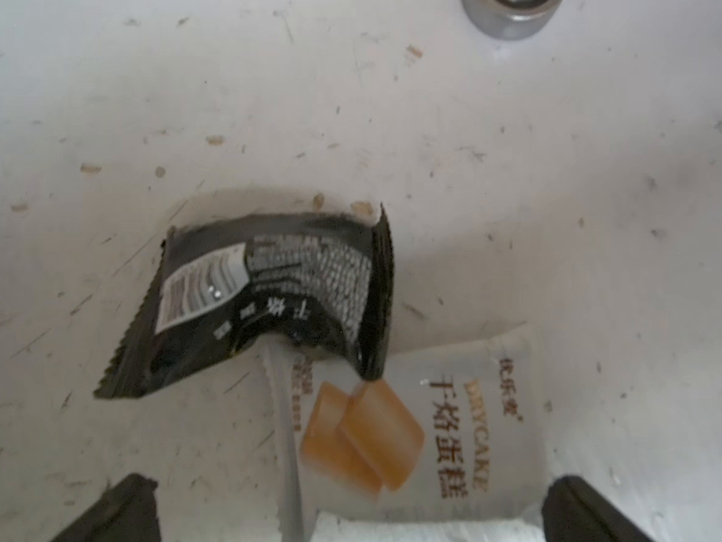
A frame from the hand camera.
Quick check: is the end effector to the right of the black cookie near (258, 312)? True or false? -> true
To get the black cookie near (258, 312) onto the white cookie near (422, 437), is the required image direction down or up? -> down
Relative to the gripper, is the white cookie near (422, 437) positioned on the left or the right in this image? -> right
